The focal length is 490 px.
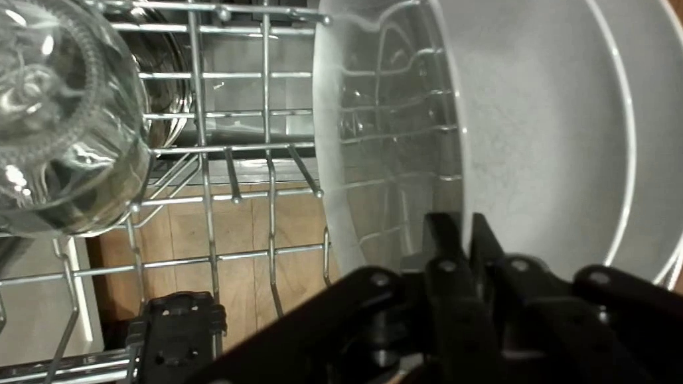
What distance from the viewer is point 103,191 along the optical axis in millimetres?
181

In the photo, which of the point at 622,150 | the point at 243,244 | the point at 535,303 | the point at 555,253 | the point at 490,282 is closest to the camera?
the point at 535,303

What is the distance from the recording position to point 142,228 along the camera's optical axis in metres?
0.94

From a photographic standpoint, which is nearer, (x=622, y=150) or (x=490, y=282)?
(x=490, y=282)

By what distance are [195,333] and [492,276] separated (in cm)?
22.8

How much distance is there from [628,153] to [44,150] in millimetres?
198

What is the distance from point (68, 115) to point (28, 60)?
1.9 cm

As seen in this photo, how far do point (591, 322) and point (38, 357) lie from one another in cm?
65.6

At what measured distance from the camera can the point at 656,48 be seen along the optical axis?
0.574ft

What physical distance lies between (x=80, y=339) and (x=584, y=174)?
30.99 inches

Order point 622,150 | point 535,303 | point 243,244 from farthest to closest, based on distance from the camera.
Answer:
1. point 243,244
2. point 622,150
3. point 535,303

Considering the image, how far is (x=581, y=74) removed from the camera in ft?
0.62

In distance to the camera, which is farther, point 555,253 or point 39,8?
point 555,253

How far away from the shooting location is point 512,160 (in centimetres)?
22.6

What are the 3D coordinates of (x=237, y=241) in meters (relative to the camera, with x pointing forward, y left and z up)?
(0.994, 0.207, -0.101)

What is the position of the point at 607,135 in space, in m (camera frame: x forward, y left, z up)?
(0.186, -0.105, 0.022)

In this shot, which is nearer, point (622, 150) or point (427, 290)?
point (427, 290)

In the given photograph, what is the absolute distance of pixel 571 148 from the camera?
20.0cm

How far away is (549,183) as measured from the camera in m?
0.21

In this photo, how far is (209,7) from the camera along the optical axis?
0.27 meters

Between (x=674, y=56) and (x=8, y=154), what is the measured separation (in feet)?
0.72

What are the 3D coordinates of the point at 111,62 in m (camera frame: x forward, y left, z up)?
(0.163, 0.074, 0.042)

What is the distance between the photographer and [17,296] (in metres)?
0.56
